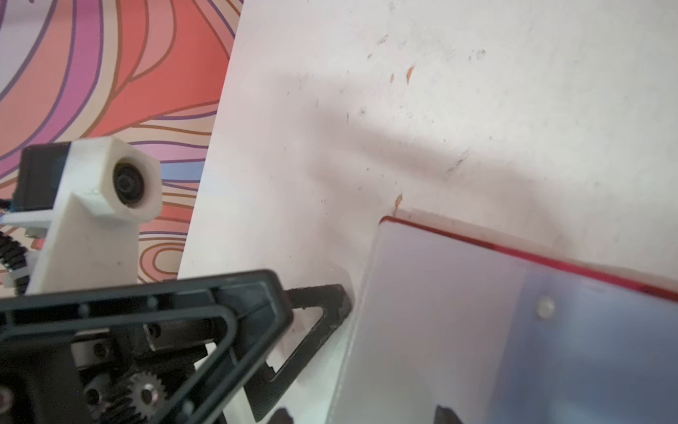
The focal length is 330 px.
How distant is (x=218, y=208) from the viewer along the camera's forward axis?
1.181ft

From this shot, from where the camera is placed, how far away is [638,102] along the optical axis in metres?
0.09

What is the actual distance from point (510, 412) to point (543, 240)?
5.6 centimetres

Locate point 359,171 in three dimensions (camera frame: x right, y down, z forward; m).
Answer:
(0.012, -0.021, 0.190)

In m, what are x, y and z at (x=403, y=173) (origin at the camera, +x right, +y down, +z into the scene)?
(0.032, -0.017, 0.163)

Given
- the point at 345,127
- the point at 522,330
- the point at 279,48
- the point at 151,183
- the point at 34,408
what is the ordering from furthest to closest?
the point at 279,48
the point at 345,127
the point at 151,183
the point at 522,330
the point at 34,408

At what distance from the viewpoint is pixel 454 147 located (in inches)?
5.57

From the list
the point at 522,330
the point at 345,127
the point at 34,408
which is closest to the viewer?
the point at 34,408

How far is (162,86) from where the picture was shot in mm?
424

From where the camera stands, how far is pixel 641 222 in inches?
3.46

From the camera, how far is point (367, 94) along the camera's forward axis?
19.5cm

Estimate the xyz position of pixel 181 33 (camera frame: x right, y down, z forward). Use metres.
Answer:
(-0.185, -0.195, 0.420)

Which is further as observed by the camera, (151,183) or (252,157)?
(252,157)

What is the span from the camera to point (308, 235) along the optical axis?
0.22 m

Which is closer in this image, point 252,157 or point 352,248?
point 352,248

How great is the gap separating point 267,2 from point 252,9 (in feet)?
0.11

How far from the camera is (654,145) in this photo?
89mm

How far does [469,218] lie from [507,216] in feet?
0.05

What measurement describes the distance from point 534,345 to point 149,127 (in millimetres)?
462

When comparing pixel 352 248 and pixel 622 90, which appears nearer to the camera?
pixel 622 90

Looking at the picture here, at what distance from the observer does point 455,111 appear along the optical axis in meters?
0.14

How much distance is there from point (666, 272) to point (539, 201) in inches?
1.51

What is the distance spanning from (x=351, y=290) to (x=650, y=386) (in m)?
0.12
